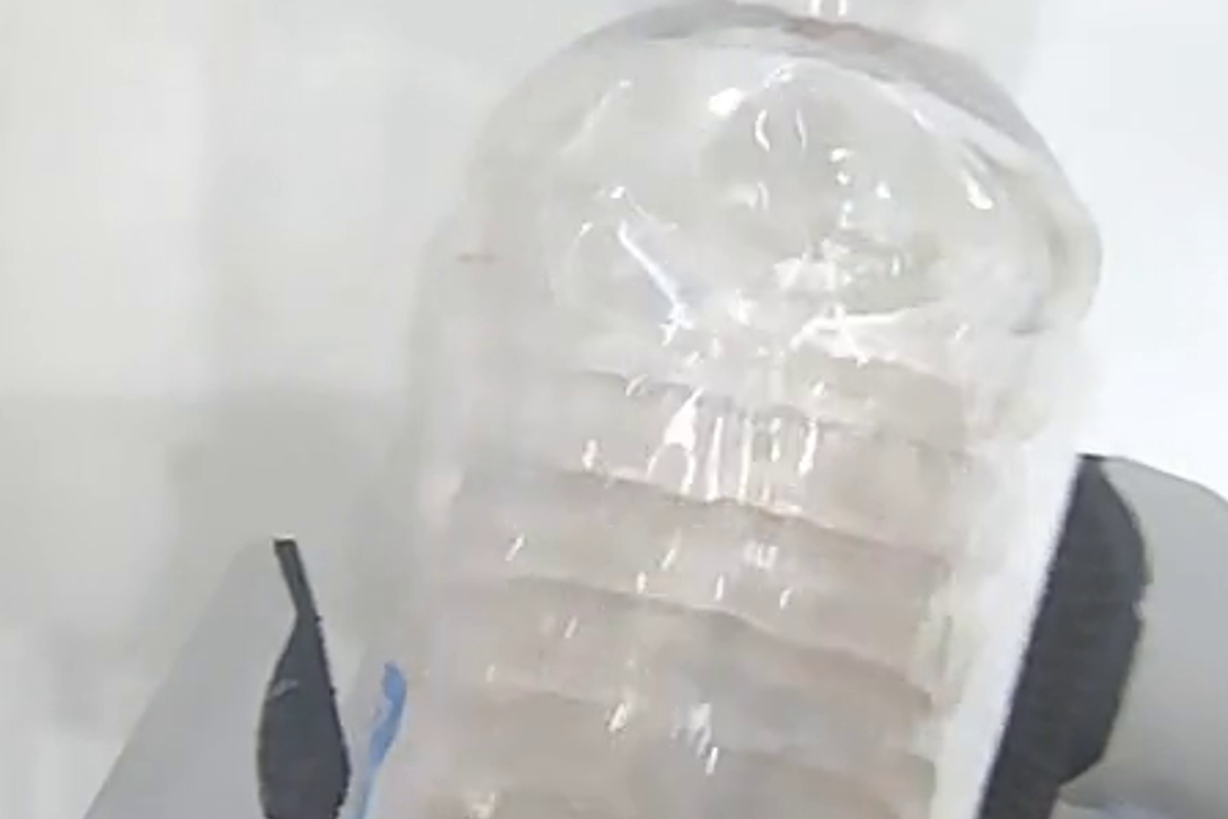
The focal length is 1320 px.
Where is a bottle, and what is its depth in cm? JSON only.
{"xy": [754, 298], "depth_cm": 9.6}
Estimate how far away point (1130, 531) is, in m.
0.101
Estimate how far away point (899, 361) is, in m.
0.097
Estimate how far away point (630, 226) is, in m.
0.096
